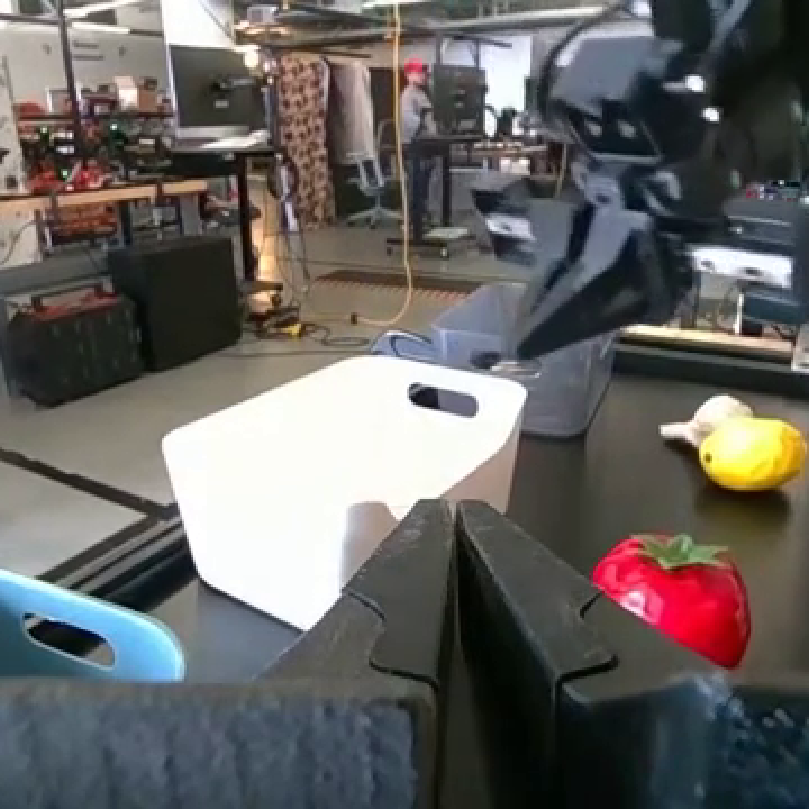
- What forward advance puts the fingertips level with the red tomato near (664, 574)?
[A] 9 cm
[B] 17 cm
- [B] 17 cm
- how much further does the gripper need to advance to be level with the yellow lemon near (753, 448)
[A] 34 cm
[B] 18 cm
- [A] 34 cm
- The red tomato near (664, 574) relative to the end effector axis, up/down, as seen from the wrist camera?
[A] up 11 cm
[B] down 11 cm
- [B] down 11 cm
